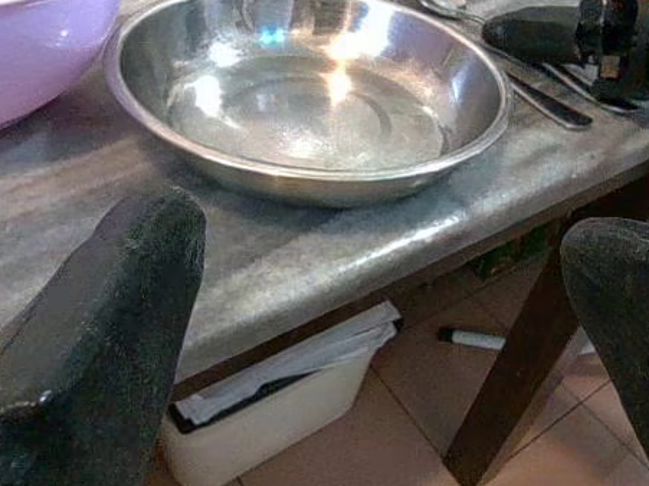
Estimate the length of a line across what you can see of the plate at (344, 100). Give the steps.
Actual size ≈ 14.8 cm
Edges: (107, 61), (506, 128)
Size in pixels = √((506 - 107)² + (128 - 61)²) = 405 px
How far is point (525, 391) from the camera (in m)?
0.706
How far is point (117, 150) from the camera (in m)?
0.210
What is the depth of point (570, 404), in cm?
99.6
